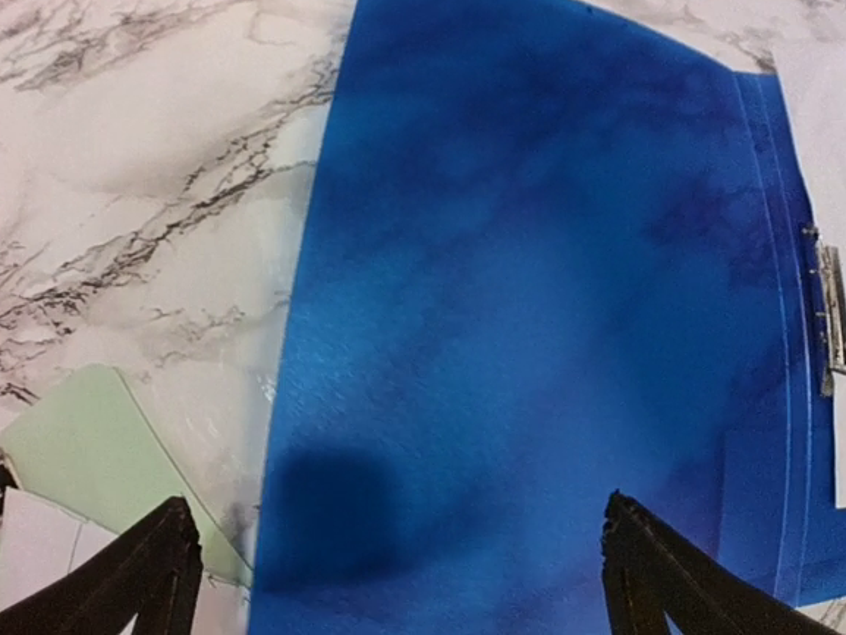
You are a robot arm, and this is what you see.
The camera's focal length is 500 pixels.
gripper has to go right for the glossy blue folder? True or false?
true

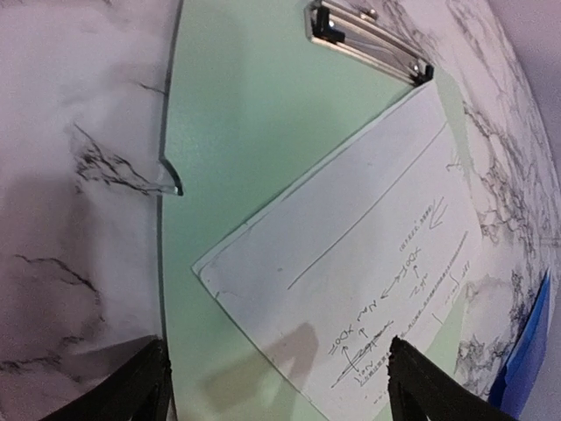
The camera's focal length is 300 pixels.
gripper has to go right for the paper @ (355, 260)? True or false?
true

